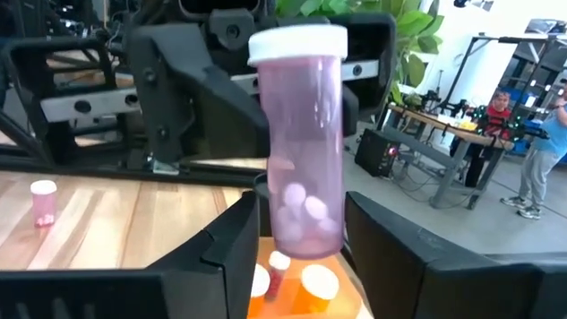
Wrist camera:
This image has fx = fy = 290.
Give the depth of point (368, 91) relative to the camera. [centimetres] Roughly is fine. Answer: 19 cm.
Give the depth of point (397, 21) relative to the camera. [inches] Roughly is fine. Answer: 12 in.
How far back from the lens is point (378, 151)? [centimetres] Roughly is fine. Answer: 340 cm.
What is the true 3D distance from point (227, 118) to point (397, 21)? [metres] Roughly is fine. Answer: 0.29 m.
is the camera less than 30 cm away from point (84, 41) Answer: Yes.
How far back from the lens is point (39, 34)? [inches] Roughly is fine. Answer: 58 in.
